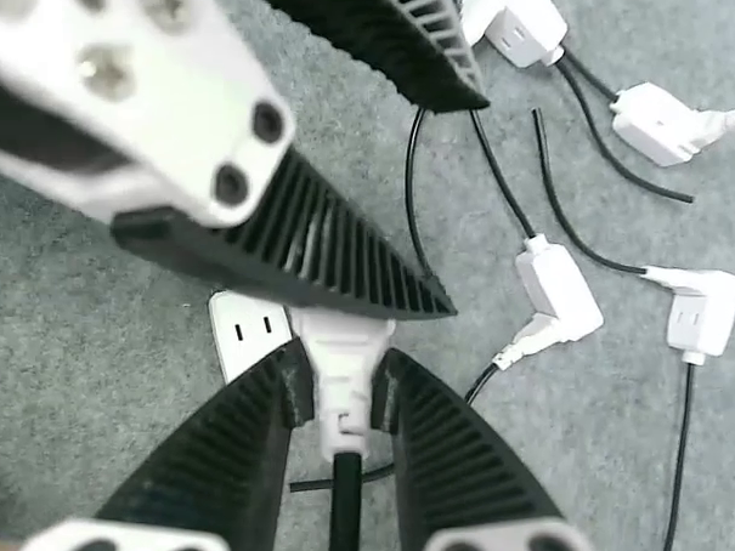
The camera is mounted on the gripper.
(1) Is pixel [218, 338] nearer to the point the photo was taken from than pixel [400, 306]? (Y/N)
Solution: N
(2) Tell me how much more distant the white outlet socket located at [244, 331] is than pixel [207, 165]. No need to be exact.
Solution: 15 cm
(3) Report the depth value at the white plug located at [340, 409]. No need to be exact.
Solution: 13 cm
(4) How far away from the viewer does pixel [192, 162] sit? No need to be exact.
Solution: 7 cm
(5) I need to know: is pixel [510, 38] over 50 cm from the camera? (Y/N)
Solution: N
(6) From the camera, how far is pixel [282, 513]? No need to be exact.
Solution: 25 cm
